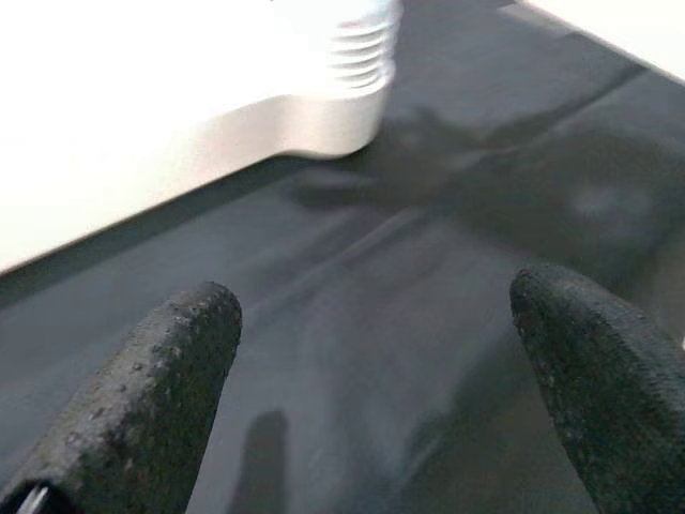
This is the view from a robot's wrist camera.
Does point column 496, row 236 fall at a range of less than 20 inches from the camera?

Yes.

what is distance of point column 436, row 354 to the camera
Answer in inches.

7.1 inches.

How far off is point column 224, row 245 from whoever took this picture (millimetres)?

196 millimetres.

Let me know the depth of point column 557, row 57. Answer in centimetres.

34.1 centimetres.

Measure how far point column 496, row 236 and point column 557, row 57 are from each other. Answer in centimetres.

20.9 centimetres.

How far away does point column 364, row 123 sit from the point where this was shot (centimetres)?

22.1 centimetres.

